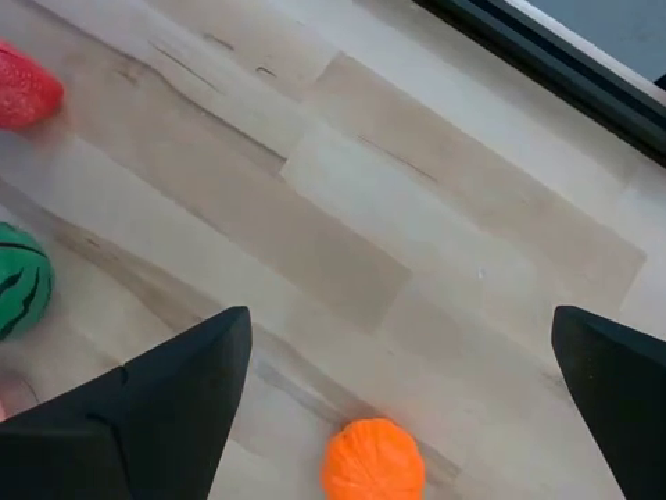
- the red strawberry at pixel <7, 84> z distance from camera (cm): 24.5
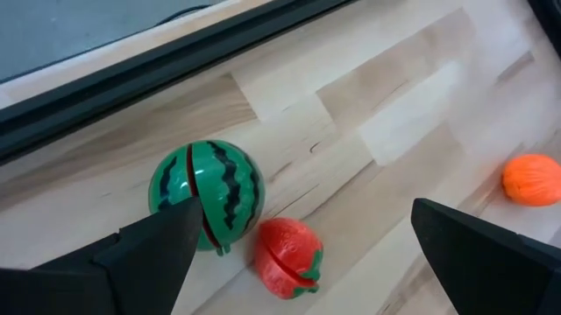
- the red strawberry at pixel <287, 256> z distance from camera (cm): 16.7
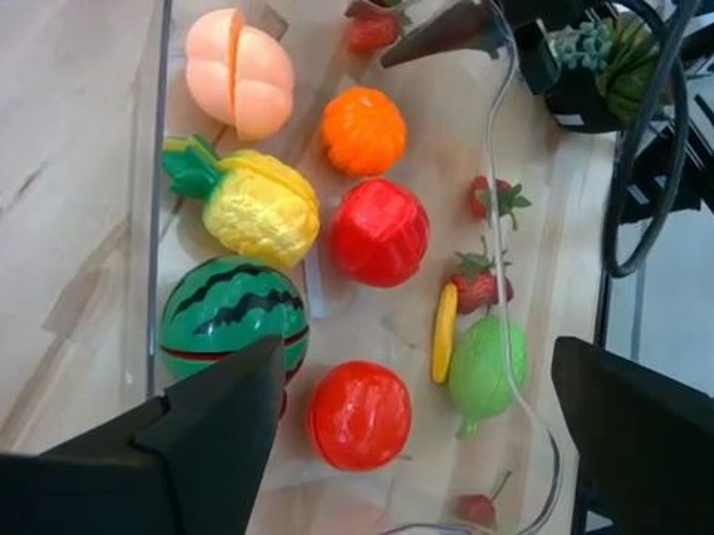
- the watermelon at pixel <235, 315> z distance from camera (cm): 18.6
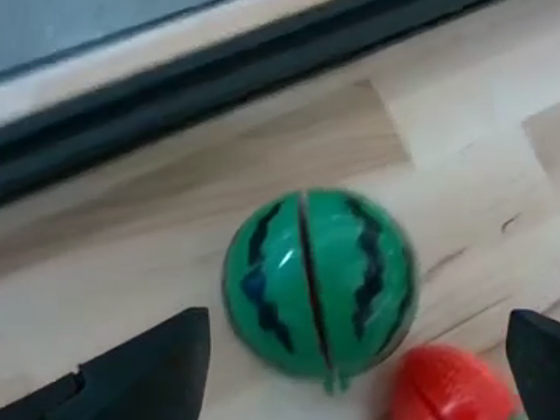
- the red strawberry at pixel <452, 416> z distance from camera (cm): 15.7
